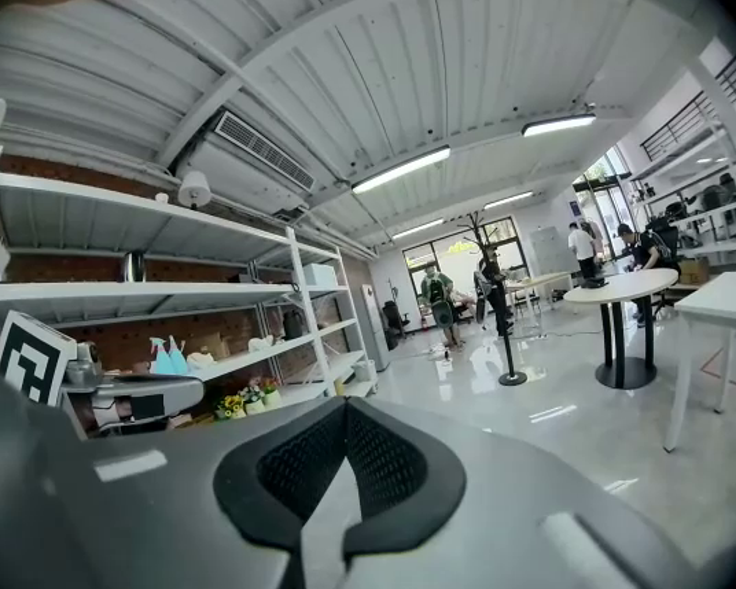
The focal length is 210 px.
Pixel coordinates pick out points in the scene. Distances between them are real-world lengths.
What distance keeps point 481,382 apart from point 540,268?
4141mm

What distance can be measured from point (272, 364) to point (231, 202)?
1.648 meters

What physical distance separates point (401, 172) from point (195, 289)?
2230 millimetres

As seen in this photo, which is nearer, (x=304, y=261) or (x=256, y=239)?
(x=256, y=239)

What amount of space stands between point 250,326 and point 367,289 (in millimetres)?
2110

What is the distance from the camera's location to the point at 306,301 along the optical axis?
1.648 m

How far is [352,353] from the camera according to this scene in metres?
2.457

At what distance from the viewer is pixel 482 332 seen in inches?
151.63

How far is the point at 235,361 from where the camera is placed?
878 mm

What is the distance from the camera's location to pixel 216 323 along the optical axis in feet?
4.638

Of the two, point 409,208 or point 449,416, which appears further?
point 409,208

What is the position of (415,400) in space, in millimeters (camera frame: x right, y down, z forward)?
(511, 1103, 2011)

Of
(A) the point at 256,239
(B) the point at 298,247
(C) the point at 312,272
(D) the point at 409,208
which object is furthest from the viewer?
(D) the point at 409,208

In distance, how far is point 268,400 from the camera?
125.4 centimetres

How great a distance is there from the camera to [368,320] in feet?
10.804

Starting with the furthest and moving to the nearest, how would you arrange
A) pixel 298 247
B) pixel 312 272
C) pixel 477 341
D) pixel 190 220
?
pixel 477 341, pixel 312 272, pixel 298 247, pixel 190 220

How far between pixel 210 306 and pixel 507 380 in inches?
105.37

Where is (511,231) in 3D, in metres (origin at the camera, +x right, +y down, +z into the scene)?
(3.618, -1.599, 4.631)

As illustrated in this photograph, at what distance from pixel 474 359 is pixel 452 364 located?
0.317m

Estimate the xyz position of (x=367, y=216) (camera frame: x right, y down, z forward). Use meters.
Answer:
(-0.001, -1.560, 4.004)

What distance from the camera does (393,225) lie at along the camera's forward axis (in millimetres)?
4259

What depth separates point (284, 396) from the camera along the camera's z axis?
1397mm

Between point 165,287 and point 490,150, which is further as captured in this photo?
point 490,150
